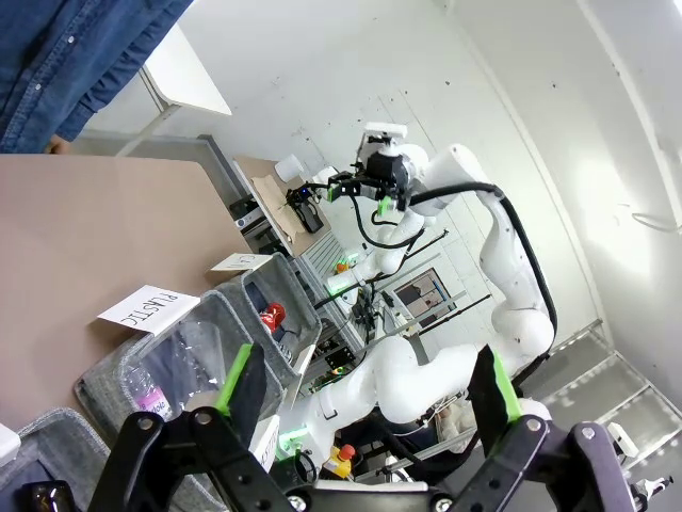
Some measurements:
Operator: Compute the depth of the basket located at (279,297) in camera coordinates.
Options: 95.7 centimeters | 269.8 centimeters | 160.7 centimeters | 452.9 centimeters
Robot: 95.7 centimeters
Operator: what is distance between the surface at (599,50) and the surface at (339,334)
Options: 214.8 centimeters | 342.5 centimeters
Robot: 214.8 centimeters
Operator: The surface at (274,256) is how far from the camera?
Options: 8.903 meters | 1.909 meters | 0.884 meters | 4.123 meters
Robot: 0.884 meters
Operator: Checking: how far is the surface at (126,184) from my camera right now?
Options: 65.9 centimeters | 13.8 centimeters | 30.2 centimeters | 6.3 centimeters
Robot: 65.9 centimeters
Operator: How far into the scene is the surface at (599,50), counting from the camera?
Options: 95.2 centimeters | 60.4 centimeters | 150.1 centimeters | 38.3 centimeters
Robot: 150.1 centimeters
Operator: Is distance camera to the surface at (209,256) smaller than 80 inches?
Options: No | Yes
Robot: Yes
